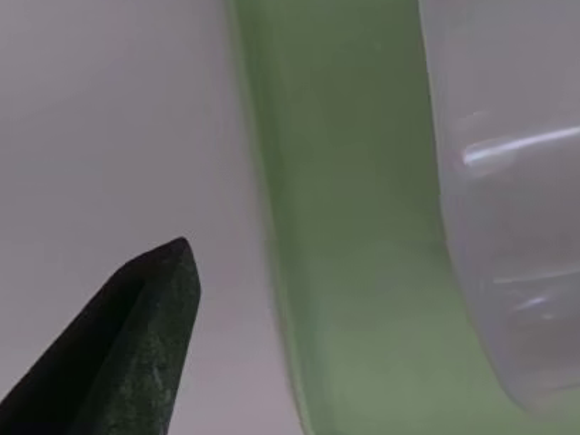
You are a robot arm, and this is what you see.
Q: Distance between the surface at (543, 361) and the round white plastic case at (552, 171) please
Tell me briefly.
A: Roughly 3.4 cm.
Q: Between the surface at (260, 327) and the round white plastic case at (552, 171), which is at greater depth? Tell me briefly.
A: I'd go with the surface at (260, 327).
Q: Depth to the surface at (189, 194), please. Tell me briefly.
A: Maybe 26.6 cm.
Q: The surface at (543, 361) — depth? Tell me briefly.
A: Maybe 15.0 cm.
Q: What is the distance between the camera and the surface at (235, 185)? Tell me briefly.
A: It's about 26.2 cm away.
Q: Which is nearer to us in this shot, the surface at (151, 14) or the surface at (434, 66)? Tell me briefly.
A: the surface at (434, 66)
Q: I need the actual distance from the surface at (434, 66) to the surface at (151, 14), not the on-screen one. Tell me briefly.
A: They're about 13.8 cm apart.
